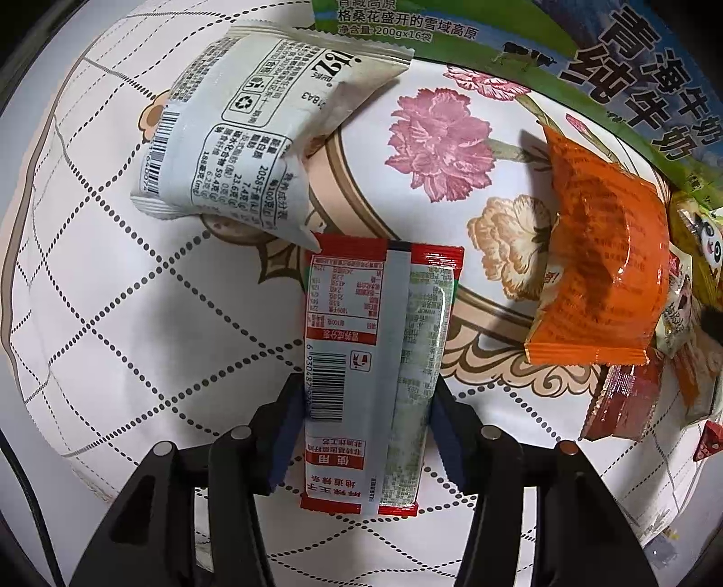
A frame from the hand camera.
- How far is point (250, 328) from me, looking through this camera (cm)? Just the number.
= 11.3
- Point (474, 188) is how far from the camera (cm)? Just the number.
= 11.1
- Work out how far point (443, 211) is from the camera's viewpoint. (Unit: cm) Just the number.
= 11.2
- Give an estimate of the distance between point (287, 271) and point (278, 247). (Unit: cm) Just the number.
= 1.1
